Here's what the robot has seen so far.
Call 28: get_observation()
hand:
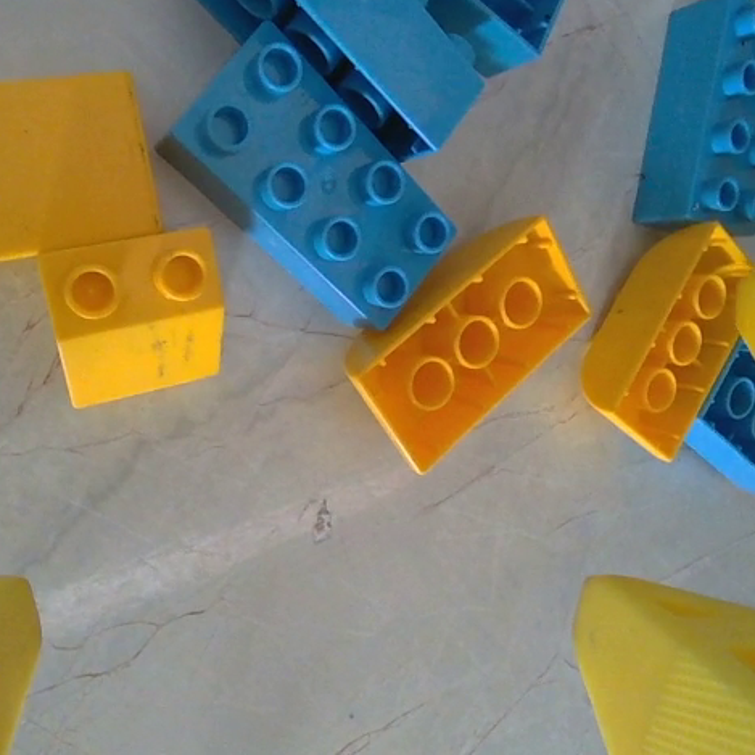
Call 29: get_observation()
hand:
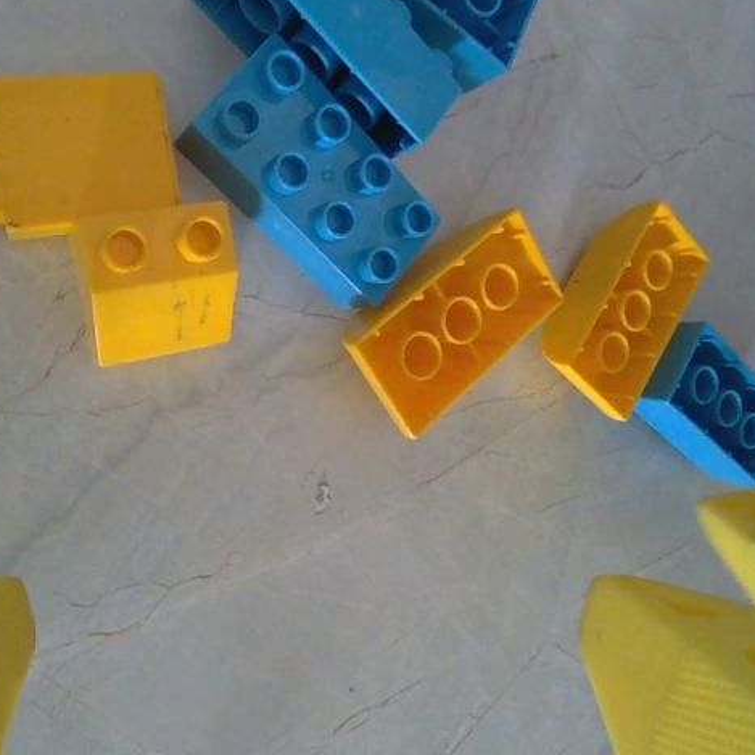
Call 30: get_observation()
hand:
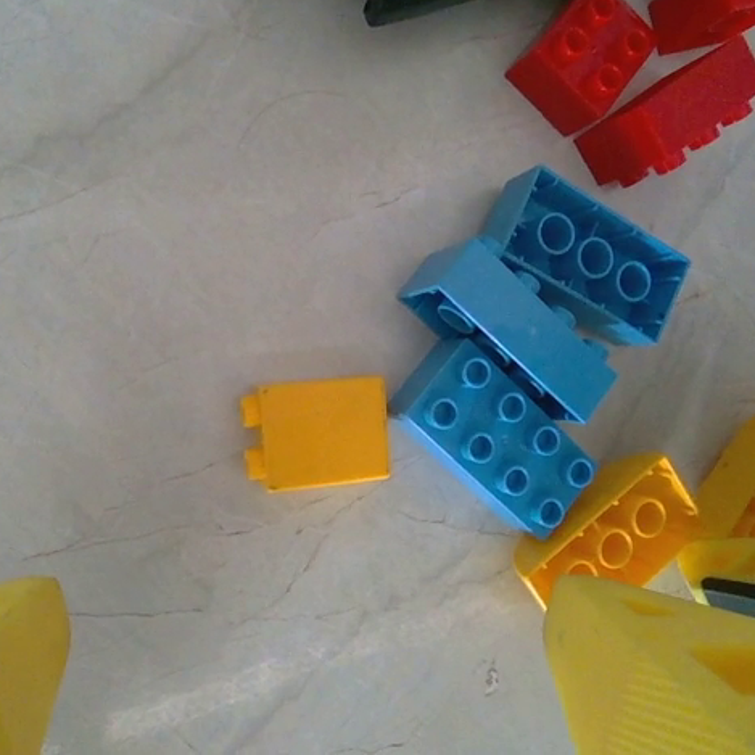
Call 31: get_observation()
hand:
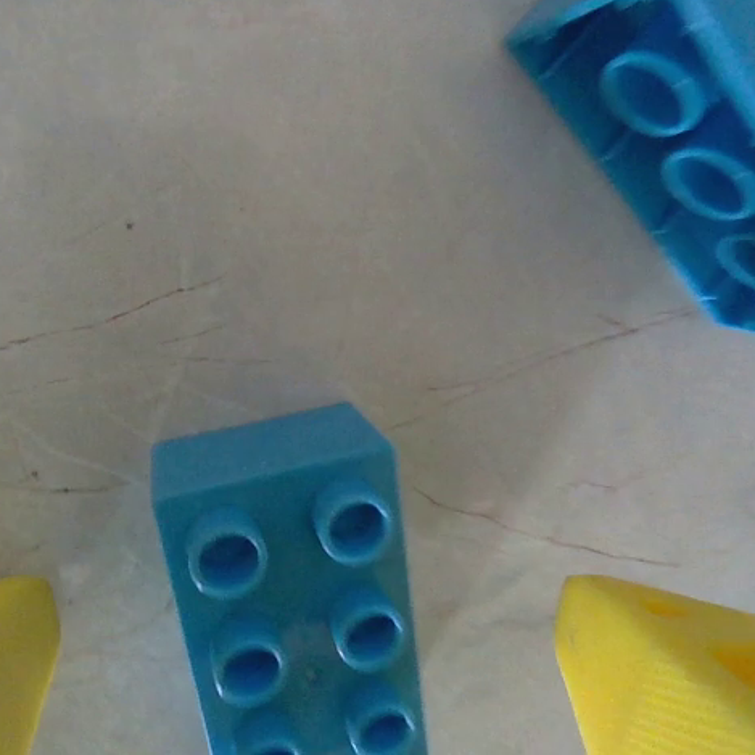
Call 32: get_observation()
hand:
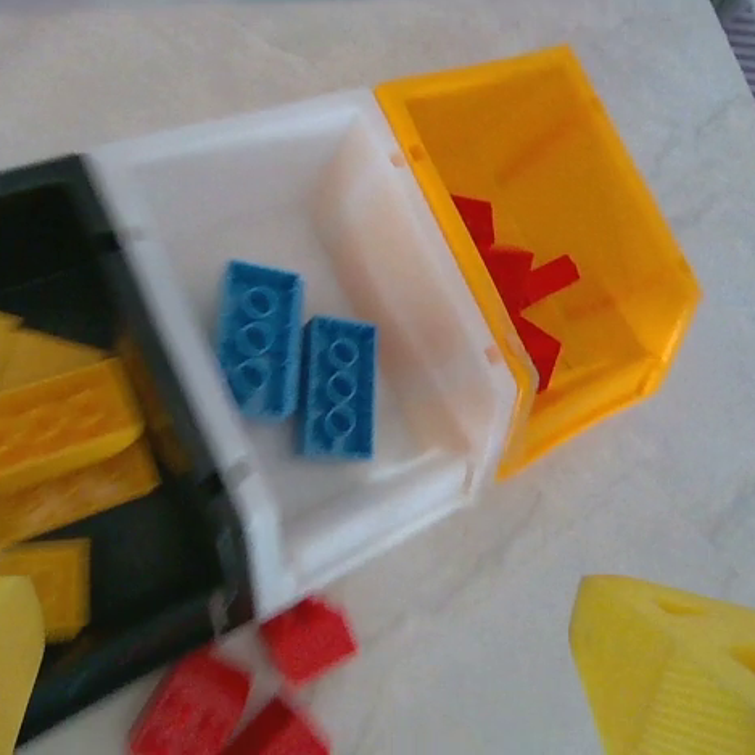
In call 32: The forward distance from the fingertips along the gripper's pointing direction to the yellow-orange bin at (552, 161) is 0.280 m.
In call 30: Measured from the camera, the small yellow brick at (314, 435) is 0.187 m away.
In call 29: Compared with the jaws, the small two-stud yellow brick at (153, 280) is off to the left.
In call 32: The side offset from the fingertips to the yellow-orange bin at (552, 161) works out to 0.134 m right.
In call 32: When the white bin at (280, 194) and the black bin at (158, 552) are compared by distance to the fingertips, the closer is the black bin.
